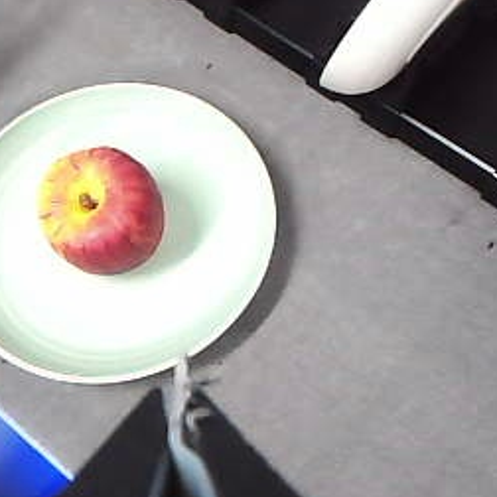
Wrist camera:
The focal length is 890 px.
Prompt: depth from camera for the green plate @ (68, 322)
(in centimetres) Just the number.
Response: 51.6

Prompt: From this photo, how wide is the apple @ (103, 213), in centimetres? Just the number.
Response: 6.6

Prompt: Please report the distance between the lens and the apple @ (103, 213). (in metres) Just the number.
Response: 0.478

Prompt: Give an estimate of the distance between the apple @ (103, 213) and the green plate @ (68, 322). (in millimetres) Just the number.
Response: 76

